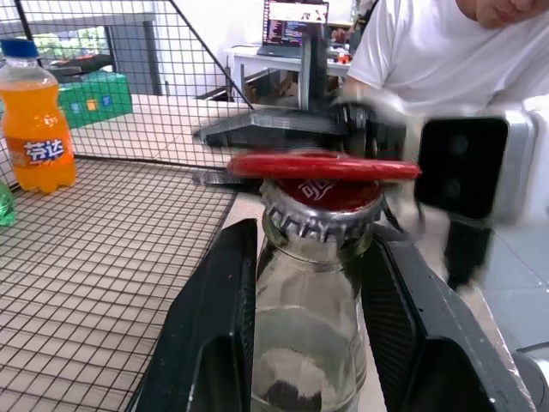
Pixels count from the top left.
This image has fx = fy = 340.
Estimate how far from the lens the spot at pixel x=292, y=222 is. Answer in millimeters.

Around 78 mm.

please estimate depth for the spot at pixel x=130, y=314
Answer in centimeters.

Roughly 25.4 cm.

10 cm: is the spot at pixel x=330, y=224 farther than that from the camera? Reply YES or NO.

NO

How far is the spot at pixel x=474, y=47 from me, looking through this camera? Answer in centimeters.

Estimated at 77.4 cm.

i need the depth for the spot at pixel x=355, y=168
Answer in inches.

The spot at pixel x=355, y=168 sits about 2.9 in away.

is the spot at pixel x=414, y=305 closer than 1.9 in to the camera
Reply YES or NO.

NO

